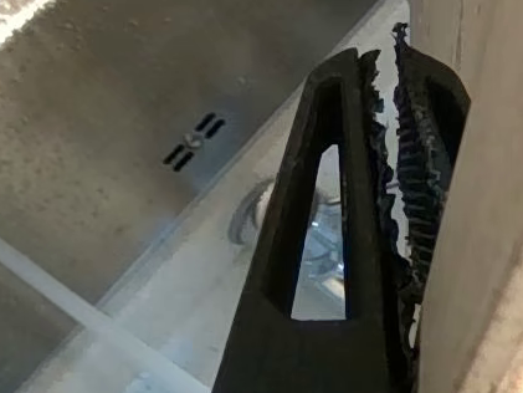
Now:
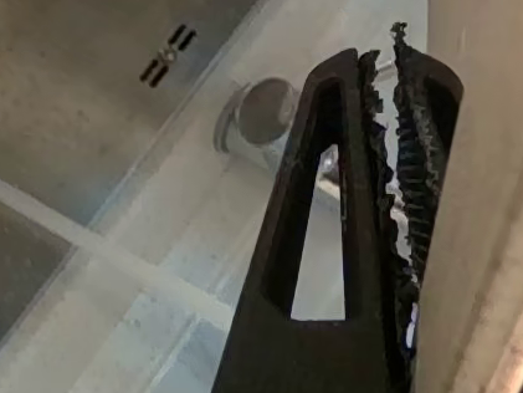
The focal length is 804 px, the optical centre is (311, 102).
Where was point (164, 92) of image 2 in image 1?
[186, 178]
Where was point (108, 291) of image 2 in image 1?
[106, 375]
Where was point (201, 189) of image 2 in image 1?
[212, 279]
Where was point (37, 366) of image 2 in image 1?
out of view
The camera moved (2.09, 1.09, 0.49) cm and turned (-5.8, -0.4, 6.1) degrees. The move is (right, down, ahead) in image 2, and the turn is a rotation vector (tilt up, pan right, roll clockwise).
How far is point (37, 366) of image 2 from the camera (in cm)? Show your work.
Match in image 1: out of view, so can't triangulate
Depth by eye ≈ 49.0 cm
